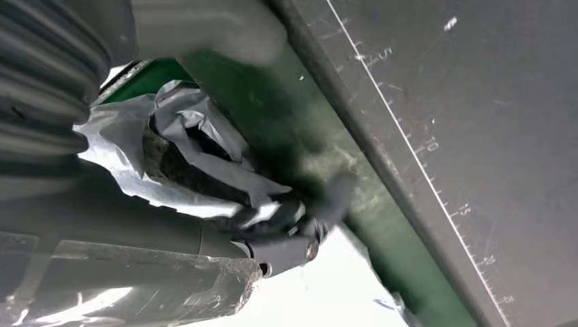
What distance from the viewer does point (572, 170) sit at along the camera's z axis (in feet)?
0.479

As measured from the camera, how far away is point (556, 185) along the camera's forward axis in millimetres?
151

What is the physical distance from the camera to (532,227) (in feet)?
0.541
